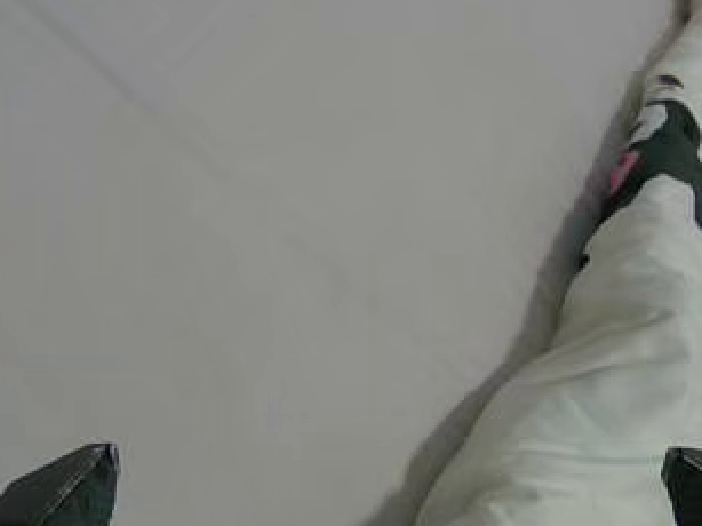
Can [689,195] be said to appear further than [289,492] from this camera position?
Yes

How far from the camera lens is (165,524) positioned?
1.091ft

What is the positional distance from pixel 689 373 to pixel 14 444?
1.095 feet

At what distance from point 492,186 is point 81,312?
287 millimetres

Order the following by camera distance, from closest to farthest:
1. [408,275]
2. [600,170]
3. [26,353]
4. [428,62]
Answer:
[26,353]
[408,275]
[428,62]
[600,170]

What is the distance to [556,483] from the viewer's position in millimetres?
395

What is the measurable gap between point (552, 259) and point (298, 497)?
0.258 metres

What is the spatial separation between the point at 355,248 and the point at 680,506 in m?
0.346

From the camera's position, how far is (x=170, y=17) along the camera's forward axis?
0.435m

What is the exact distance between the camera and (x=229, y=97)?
0.439 metres

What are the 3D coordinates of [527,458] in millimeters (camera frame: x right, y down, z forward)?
(81, 88, 401)

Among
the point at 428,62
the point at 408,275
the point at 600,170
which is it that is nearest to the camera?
the point at 408,275

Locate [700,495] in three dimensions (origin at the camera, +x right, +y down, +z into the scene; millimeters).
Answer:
(41, 27, 104)

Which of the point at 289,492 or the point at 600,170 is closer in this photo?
the point at 289,492

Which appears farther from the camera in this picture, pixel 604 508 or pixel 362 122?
pixel 362 122

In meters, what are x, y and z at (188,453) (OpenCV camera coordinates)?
(-0.064, 0.075, 0.349)

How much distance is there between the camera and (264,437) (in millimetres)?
375

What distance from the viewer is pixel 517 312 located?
517 millimetres

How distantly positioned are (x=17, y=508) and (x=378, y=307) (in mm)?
362

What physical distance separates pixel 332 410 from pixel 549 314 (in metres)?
0.187

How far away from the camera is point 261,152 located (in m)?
0.438

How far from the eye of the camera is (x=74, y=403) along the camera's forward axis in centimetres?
32.8

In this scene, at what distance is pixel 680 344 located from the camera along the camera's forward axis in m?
0.468
